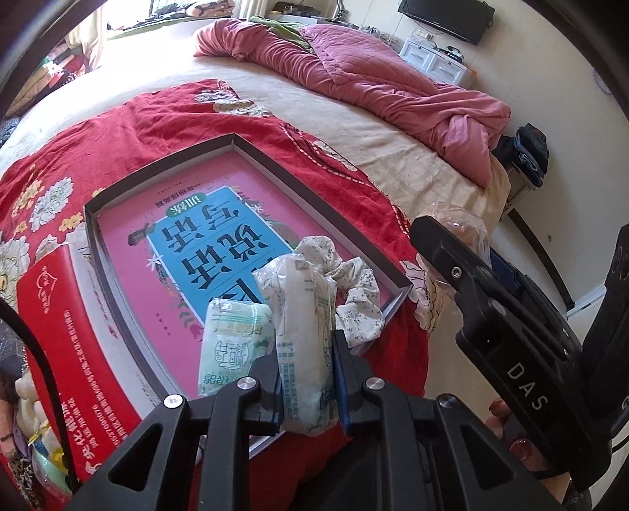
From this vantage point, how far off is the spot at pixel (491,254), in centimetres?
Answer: The spot at pixel (491,254) sits 12.9 cm from the camera.
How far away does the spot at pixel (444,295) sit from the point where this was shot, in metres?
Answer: Relative to the camera, the spot at pixel (444,295) sits at a depth of 0.291 m.
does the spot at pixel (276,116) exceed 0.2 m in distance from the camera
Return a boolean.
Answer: True
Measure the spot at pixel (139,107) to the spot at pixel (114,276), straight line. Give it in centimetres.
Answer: The estimated distance from the spot at pixel (114,276) to the spot at pixel (139,107) is 41.7 cm.
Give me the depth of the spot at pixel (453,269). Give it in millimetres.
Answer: The camera sees the spot at pixel (453,269) at a depth of 94 mm.
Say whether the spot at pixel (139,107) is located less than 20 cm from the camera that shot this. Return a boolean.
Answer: False
